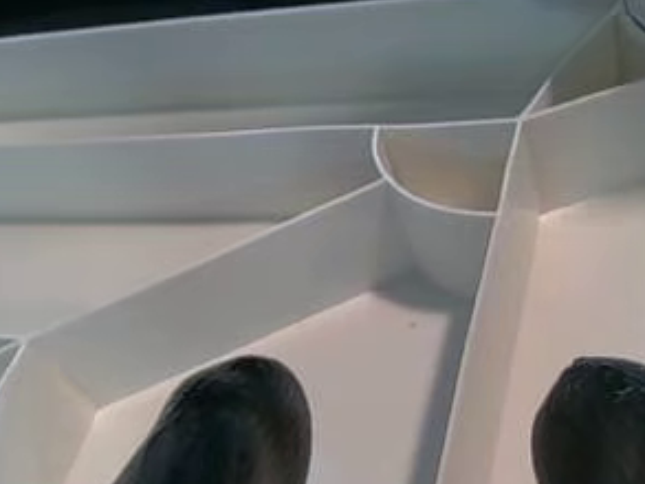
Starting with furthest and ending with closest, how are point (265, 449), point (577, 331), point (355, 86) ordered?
1. point (355, 86)
2. point (577, 331)
3. point (265, 449)

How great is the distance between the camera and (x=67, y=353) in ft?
0.717

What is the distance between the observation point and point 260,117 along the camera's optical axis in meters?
0.262

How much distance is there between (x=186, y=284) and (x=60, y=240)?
0.212 feet

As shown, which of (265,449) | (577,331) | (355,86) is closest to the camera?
(265,449)

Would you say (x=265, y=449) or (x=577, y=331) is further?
(x=577, y=331)

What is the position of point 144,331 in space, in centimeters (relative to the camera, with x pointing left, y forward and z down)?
(4.4, 22.0, 2.2)

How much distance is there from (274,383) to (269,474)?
0.014m

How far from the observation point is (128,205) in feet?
0.850

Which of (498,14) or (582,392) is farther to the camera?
(498,14)

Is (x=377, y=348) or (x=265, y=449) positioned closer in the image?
(x=265, y=449)

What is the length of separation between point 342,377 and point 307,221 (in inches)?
1.59

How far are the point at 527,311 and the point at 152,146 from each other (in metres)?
0.114

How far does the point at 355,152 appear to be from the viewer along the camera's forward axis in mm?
222

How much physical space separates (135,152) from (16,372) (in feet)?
0.238

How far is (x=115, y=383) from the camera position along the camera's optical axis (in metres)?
0.222

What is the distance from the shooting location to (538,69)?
23.1 cm

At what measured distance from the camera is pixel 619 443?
0.257ft

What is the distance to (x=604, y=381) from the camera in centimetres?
8.8

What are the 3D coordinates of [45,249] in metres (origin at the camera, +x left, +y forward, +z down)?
(0.082, 0.267, 0.003)

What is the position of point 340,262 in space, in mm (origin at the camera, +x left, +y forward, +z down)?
(-4, 212, 5)

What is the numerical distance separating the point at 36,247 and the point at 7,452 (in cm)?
8.7

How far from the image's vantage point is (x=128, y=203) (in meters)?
0.259
